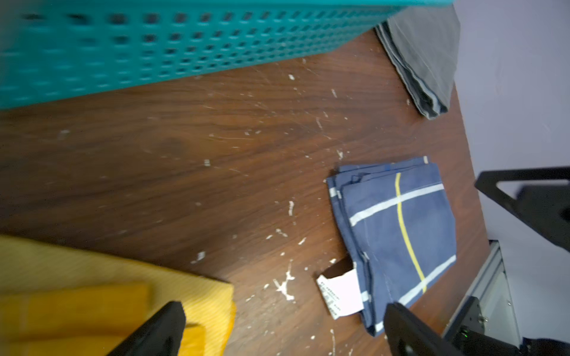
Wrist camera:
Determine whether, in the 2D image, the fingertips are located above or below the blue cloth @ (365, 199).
Below

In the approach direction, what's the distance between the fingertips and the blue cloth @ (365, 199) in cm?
About 12.9 centimeters

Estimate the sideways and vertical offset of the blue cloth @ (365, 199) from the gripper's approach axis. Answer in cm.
Right: 9.0 centimeters and down: 2.7 centimeters

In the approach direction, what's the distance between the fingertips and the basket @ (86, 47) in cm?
About 3.5 centimeters

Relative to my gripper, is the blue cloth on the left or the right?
Right

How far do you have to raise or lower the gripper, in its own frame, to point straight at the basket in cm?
Up: 9.8 centimeters

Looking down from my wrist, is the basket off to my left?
Yes

